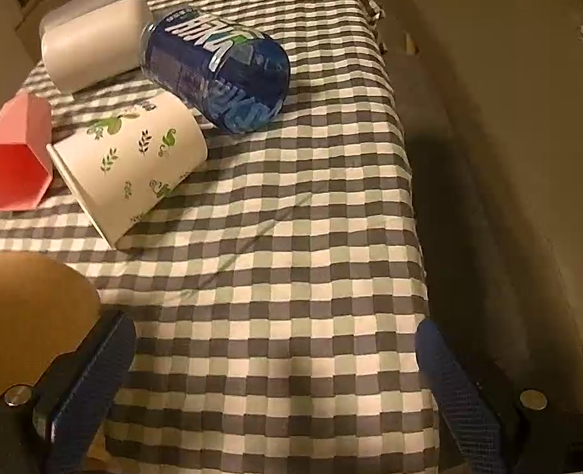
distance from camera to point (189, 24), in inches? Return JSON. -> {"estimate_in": 9.2}
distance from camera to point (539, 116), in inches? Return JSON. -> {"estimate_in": 19.4}
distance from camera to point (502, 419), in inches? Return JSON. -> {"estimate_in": 2.6}
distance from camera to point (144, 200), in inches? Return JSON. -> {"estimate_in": 8.1}
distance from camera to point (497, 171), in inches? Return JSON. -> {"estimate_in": 19.3}
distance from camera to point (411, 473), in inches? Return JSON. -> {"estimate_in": 5.6}
